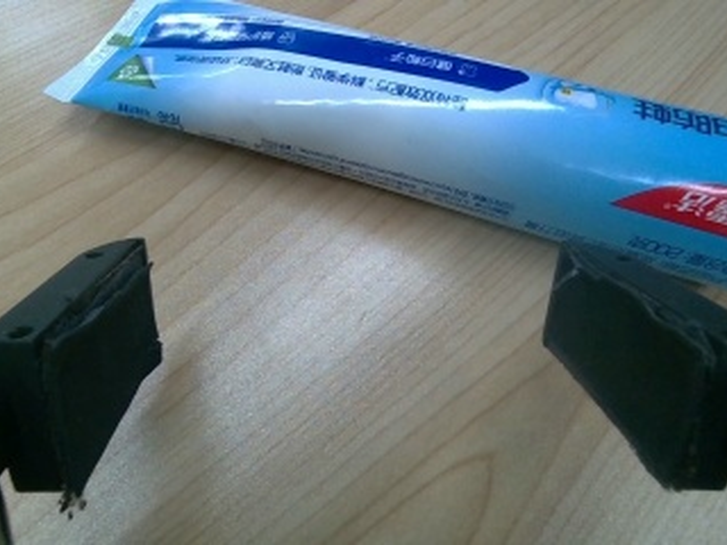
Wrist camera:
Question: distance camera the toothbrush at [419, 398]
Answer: I don't see any toothbrush in this image.

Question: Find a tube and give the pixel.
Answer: [428, 137]

